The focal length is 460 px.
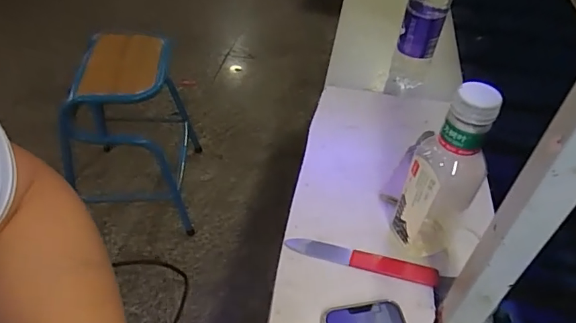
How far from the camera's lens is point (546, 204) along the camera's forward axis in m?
0.312

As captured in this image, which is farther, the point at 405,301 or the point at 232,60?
the point at 232,60

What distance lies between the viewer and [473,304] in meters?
0.409

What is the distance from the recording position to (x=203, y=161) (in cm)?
160.2

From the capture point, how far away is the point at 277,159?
1.617m

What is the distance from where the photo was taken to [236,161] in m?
1.625

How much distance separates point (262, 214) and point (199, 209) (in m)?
0.204

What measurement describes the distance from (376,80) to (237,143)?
38.40 inches

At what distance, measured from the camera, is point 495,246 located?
0.357 meters

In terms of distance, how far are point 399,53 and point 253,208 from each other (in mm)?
834

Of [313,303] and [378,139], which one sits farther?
[378,139]

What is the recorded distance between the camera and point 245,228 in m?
1.430

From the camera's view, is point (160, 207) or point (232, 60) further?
point (232, 60)

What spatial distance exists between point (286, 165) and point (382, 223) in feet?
3.444

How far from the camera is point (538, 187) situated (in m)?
0.305

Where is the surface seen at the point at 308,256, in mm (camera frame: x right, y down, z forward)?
(23, 107, 514)

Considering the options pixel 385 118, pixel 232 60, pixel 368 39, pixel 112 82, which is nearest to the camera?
pixel 385 118

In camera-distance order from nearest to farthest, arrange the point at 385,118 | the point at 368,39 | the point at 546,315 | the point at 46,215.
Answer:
the point at 46,215 < the point at 546,315 < the point at 385,118 < the point at 368,39

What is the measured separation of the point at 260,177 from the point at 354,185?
3.218 ft

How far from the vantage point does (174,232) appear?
140.2 cm

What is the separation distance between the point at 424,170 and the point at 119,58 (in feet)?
3.877

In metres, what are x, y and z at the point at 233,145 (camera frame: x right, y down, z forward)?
(-0.200, -0.061, 1.697)

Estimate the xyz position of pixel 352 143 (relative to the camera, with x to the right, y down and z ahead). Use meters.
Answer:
(0.090, -0.026, 0.641)
